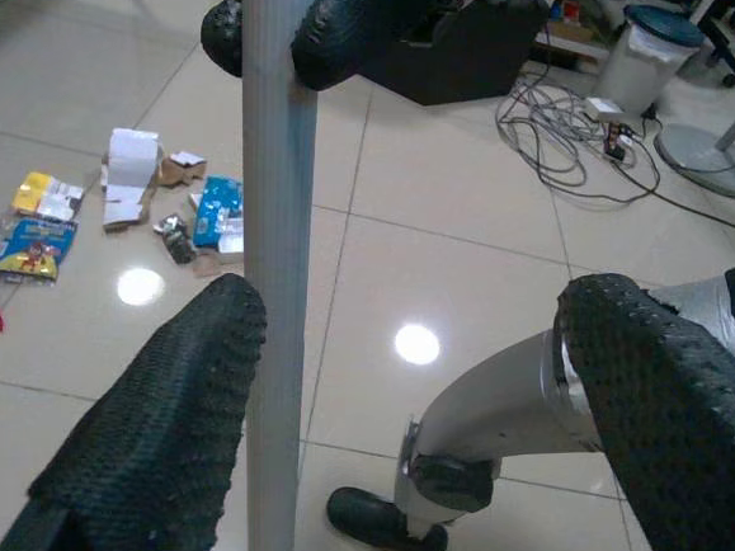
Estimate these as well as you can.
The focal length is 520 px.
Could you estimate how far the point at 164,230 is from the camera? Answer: Approximately 1055 mm.
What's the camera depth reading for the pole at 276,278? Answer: Somewhere near 170 mm.
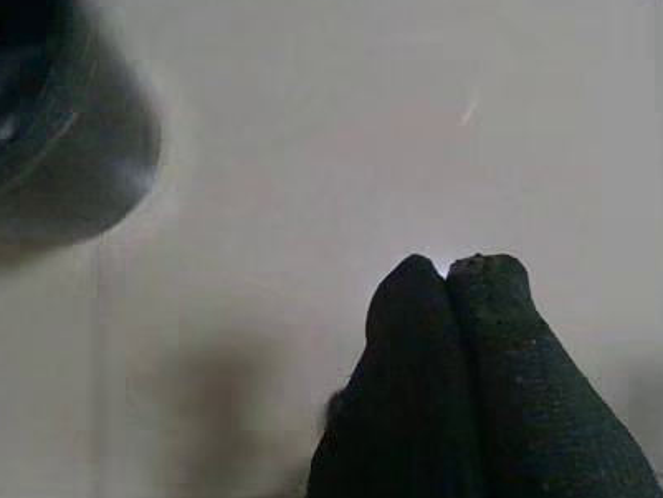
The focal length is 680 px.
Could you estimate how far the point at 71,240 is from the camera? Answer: Approximately 654 mm.
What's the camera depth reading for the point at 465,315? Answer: Somewhere near 76 mm.
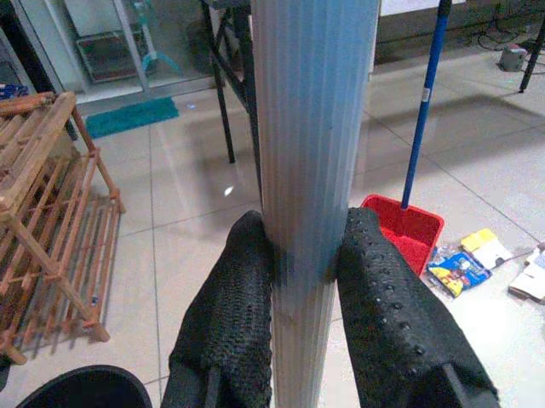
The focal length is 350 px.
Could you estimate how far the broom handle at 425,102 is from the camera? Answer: Approximately 827 mm.
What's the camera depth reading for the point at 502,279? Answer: Somewhere near 944 mm.
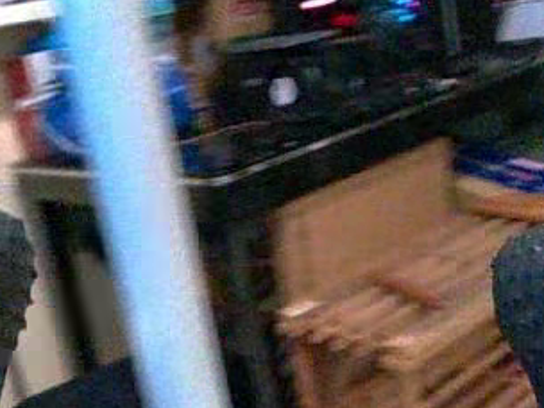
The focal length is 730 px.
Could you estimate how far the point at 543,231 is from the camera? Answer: Approximately 102 mm.
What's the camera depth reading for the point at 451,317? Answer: Somewhere near 992 mm.
